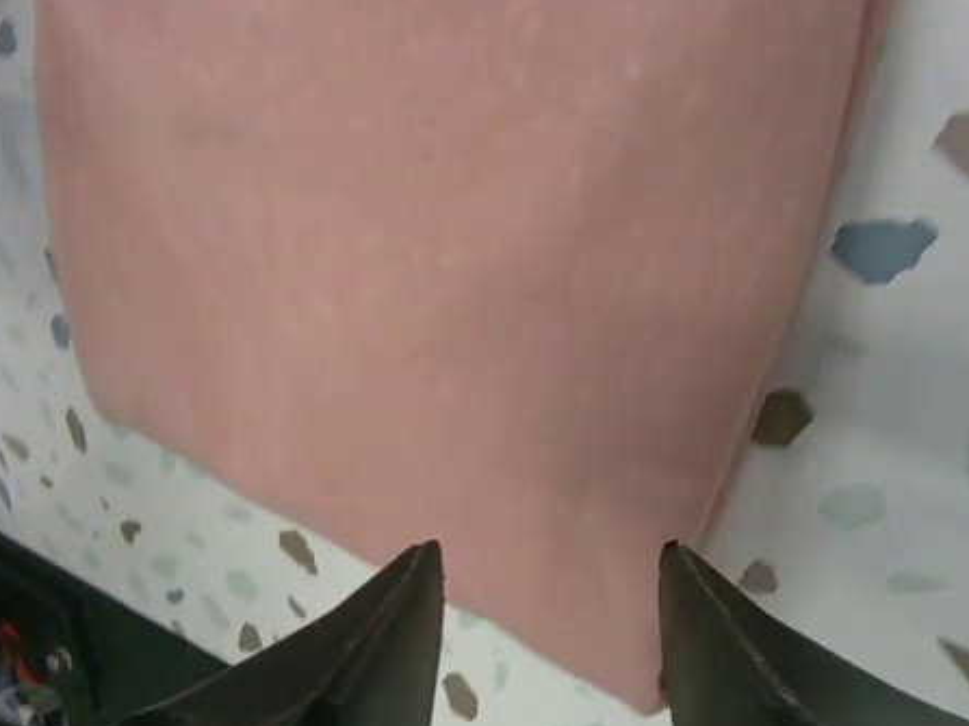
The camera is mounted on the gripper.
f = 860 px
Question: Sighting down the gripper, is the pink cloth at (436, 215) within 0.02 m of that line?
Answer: no

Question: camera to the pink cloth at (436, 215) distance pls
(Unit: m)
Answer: roughly 0.187 m

